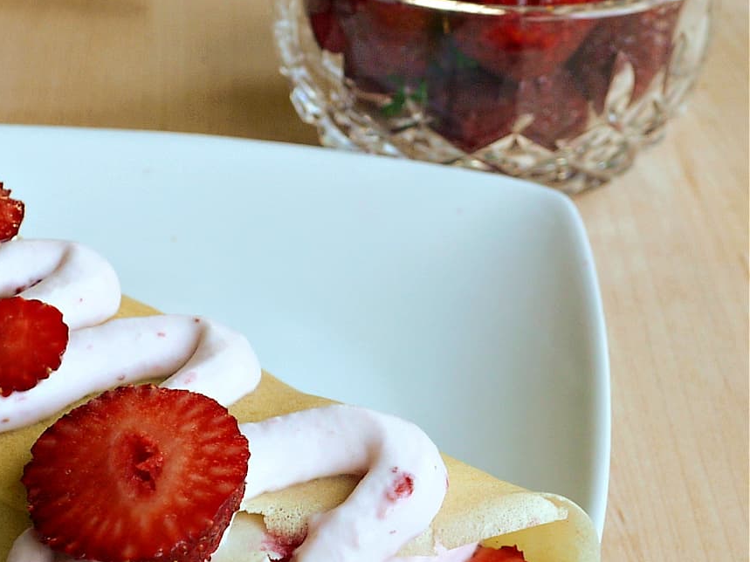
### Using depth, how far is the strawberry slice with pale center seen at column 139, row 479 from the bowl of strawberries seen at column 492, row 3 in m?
0.180 m.

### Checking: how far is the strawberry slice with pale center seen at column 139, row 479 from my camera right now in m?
0.340 m.

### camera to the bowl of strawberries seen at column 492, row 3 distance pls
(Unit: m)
0.471 m.

